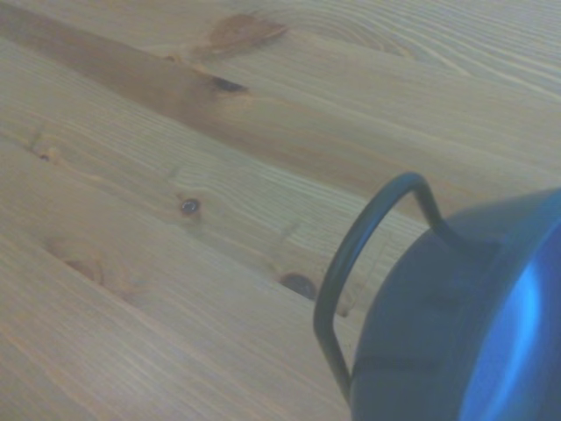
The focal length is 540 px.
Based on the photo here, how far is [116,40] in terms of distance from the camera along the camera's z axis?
363 mm

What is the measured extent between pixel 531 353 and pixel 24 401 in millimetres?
240

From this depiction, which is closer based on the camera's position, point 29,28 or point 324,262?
point 324,262

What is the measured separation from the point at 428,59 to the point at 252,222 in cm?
12.7

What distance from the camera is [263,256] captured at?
0.27 m

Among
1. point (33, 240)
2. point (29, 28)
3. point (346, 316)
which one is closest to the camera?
point (346, 316)

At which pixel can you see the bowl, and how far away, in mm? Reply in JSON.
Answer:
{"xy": [473, 324], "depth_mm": 117}

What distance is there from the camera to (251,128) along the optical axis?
11.94 inches

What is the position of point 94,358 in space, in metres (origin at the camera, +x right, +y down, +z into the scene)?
(-0.094, 0.074, 0.276)

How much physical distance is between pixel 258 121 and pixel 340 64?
0.183 feet

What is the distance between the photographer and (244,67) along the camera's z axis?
32.2cm

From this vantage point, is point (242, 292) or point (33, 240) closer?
point (242, 292)

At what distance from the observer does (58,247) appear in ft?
1.02

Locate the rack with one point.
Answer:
[350, 256]

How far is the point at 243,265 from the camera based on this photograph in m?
0.27

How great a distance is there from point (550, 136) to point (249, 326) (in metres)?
0.17

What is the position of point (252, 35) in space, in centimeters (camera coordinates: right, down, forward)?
(-1.6, -10.9, 33.0)

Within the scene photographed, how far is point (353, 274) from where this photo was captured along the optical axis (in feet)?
0.83

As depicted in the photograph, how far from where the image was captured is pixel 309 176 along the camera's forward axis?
0.919 feet
